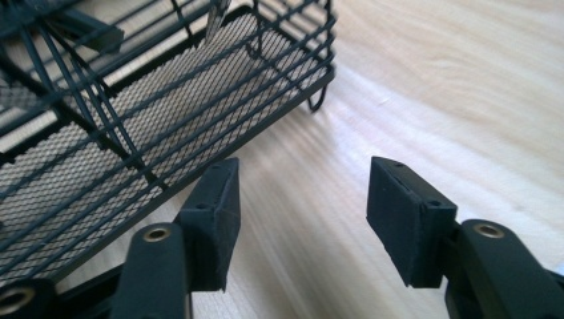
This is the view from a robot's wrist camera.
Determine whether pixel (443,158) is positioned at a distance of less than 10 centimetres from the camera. No
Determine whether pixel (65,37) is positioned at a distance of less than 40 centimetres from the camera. Yes
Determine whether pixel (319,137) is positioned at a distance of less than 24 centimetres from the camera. Yes
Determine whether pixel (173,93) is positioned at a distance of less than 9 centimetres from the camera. No
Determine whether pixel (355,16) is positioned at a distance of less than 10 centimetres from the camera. No
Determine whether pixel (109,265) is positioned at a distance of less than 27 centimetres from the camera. Yes
